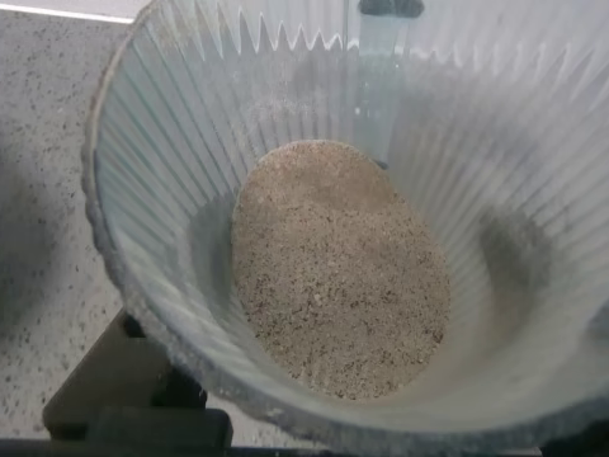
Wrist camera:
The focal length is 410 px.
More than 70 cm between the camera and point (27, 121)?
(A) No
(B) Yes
A
